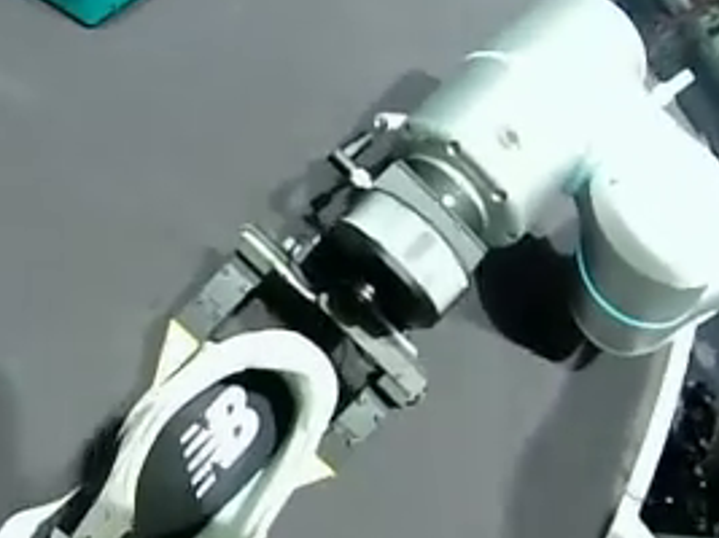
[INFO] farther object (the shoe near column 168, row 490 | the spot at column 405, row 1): the spot at column 405, row 1
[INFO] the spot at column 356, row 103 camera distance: 0.454 meters
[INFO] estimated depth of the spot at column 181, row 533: 0.265 meters
